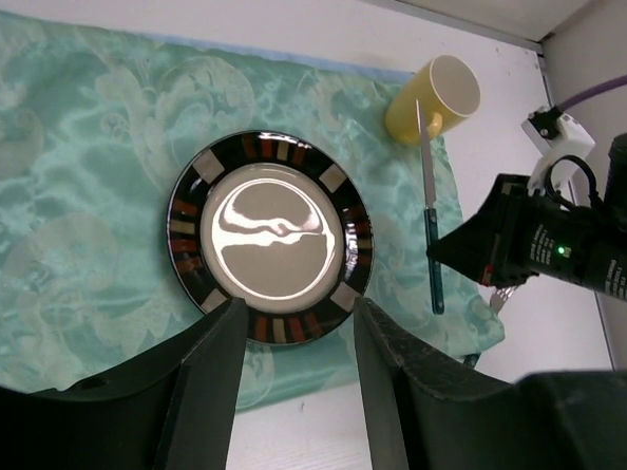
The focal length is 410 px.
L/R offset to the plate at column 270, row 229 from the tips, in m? Left by 0.039 m
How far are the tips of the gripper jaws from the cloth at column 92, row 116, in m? 0.336 m
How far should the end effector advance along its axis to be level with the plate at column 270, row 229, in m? 0.215 m
